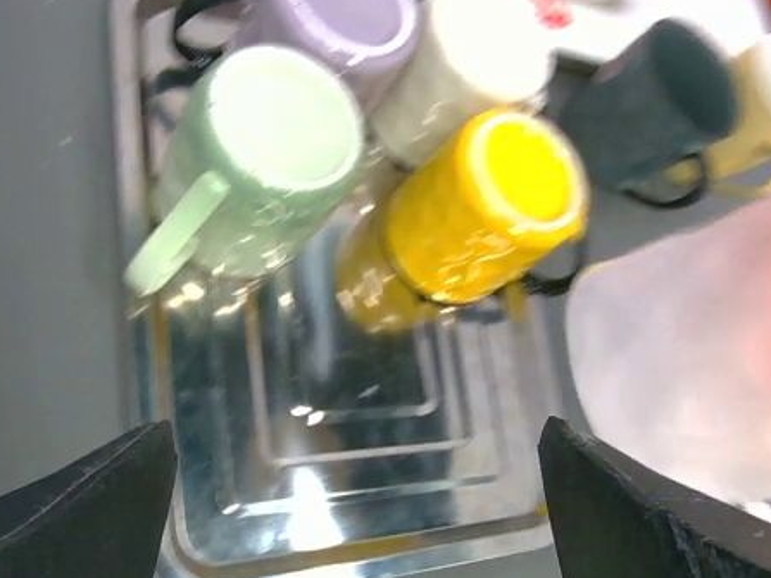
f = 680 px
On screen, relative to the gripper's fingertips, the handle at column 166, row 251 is higher.
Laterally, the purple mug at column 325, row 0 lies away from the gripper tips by 16 millimetres left.
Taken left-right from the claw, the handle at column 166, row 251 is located 84 millimetres left.
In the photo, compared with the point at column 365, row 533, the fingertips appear higher.
